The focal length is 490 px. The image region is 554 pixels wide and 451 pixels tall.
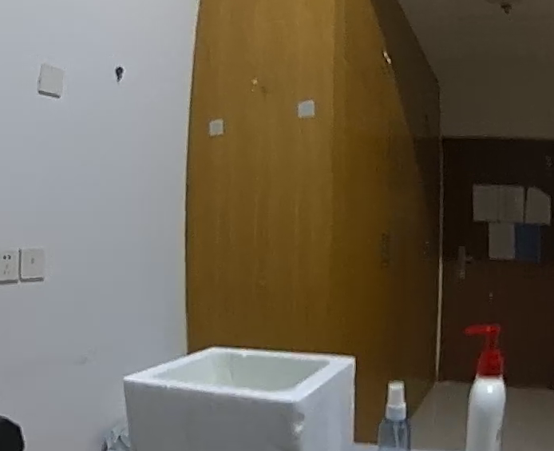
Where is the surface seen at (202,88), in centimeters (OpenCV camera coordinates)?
(-30.0, -55.5, 189.3)

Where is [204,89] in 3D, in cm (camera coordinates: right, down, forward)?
(-28.9, -54.5, 188.5)

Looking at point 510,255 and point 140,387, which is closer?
point 140,387

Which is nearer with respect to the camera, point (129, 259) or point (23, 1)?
point (23, 1)

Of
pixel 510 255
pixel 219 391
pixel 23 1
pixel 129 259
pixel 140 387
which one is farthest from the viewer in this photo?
pixel 510 255

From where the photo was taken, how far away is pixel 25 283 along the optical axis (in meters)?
1.20

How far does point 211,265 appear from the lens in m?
1.82

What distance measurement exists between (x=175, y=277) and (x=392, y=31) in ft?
5.63

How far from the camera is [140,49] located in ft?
5.39

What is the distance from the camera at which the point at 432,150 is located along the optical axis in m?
3.59

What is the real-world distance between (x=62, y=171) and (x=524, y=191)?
11.313 feet

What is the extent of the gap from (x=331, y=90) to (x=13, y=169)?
1.03m

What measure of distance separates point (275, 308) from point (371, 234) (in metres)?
0.59

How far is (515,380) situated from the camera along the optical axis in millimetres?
3495

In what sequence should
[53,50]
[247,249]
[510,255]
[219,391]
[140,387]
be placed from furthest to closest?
[510,255] > [247,249] > [53,50] > [140,387] > [219,391]

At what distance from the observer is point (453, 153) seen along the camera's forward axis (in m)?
3.90

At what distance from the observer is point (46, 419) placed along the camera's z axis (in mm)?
1203

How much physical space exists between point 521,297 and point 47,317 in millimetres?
3482

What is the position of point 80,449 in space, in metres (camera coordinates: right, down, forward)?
(-0.620, 0.640, 1.290)

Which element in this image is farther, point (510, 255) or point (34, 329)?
point (510, 255)

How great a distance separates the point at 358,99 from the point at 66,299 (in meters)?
1.29

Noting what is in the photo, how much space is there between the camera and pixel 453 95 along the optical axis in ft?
12.89

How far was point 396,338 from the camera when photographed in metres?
2.47
